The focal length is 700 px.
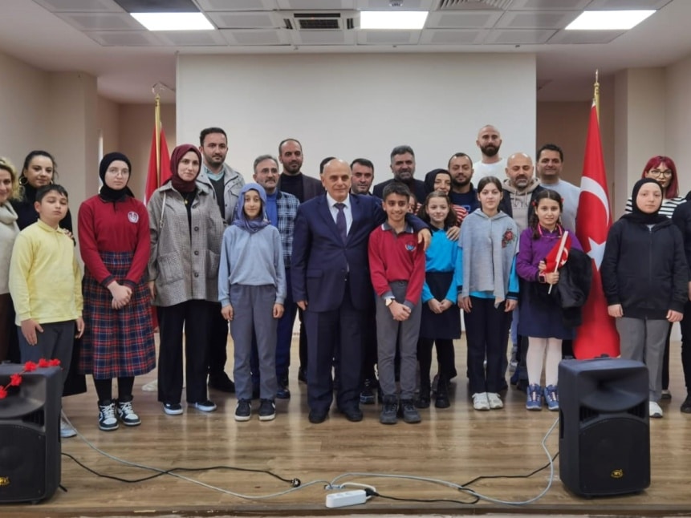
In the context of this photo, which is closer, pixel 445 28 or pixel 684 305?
pixel 684 305

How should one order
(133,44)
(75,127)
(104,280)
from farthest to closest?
(75,127), (133,44), (104,280)

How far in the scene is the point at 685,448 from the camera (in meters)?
3.72

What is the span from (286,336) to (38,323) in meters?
1.69

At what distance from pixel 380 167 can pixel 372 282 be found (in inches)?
156

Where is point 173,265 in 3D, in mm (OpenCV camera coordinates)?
(-1040, 36, 4260)

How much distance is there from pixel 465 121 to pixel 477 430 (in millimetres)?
4622

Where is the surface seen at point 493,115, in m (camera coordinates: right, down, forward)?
(1.67, -1.61, 7.86)

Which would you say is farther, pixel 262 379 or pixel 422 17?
pixel 422 17

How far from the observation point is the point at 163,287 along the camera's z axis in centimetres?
428

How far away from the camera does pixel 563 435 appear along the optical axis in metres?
3.03

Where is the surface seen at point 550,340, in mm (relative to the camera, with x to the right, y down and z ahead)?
(1307, 520, 4468)

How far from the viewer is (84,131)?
351 inches

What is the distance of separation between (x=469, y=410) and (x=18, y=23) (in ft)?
17.6

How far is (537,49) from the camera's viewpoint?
765 cm

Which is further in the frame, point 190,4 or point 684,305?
point 190,4

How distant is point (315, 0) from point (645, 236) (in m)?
3.27

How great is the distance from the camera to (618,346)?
4557mm

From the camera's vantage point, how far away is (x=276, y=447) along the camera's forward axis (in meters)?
3.80

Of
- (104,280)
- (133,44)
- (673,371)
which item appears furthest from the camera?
(133,44)

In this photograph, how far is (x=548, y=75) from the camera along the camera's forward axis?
30.1 feet

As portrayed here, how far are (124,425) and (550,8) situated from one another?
4.76 metres

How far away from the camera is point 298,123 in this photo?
7884mm
